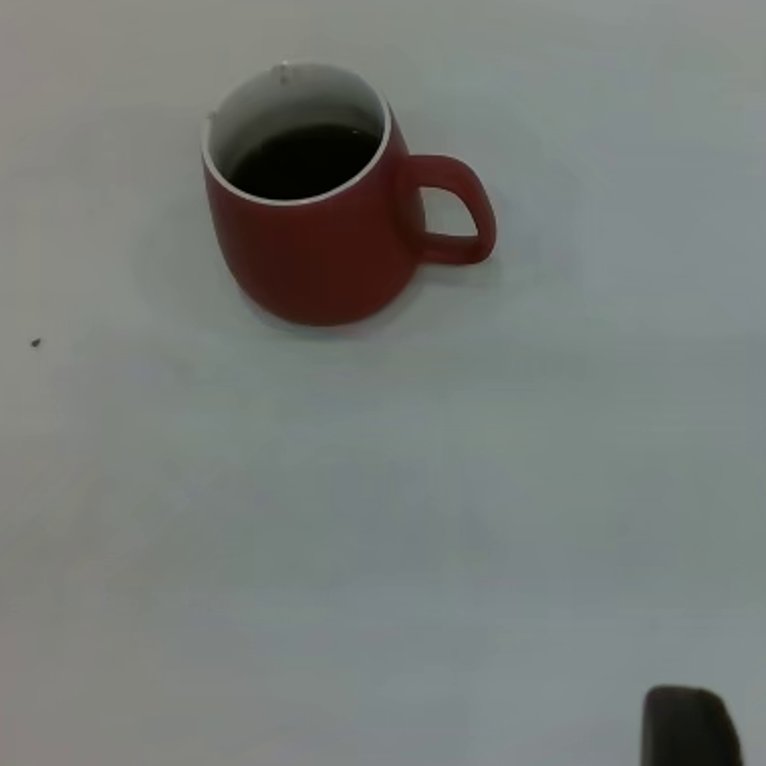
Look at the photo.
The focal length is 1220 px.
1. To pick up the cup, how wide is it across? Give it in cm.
9.0 centimeters.
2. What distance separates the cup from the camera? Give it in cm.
49.9 centimeters.
